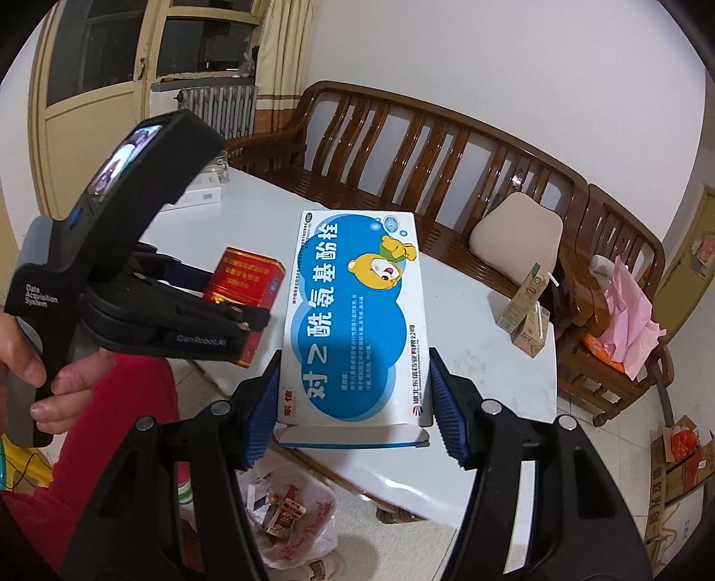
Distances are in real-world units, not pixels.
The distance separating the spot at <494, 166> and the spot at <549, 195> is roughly 330 mm.
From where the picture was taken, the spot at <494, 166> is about 1162 mm away.
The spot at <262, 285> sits 202 mm from the camera.
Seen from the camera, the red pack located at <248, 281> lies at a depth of 204 mm.
